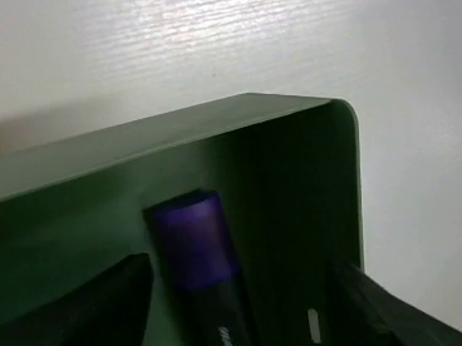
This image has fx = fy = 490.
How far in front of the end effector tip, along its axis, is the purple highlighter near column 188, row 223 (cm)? About 2.8cm
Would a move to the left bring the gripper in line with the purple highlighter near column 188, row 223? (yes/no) Yes
